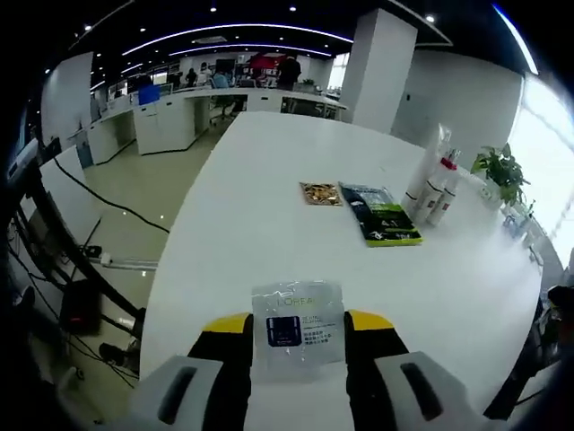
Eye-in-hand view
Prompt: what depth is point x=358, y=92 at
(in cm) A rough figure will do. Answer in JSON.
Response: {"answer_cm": 199}

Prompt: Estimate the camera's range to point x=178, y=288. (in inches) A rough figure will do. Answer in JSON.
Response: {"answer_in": 6}

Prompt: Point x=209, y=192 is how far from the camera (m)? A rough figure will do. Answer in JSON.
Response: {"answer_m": 0.28}

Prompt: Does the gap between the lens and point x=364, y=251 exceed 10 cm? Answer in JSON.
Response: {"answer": true}

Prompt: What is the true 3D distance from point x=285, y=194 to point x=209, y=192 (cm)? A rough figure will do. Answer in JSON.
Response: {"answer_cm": 12}

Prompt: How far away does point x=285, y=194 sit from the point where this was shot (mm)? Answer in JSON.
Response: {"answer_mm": 301}

